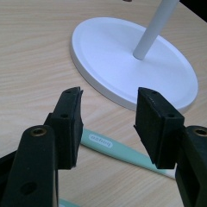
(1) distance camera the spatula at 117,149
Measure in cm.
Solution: ~18.1 centimetres
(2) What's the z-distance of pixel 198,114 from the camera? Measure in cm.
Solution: ~27.2 centimetres
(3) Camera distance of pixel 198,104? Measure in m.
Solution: ~0.287 metres
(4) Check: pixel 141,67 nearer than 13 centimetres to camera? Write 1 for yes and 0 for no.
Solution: 0
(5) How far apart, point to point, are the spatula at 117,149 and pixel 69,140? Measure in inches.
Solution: ~4.3 inches
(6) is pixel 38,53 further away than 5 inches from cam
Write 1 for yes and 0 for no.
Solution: 1
